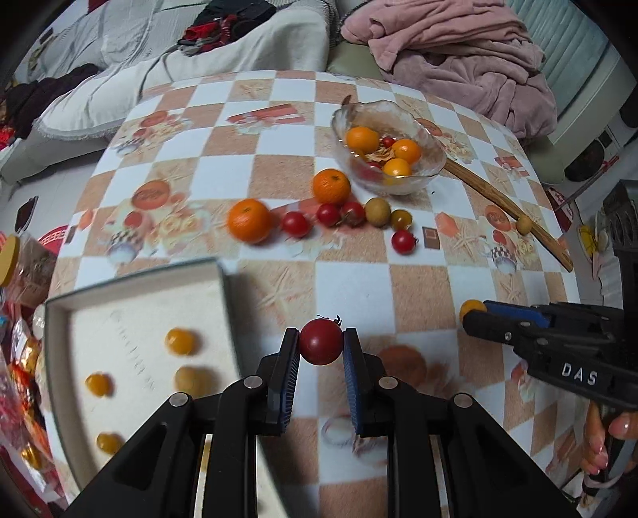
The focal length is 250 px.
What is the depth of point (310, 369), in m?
0.18
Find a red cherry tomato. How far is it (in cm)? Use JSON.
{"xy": [321, 342], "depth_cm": 10.3}
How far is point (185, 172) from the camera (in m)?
0.23
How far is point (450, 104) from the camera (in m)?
0.34
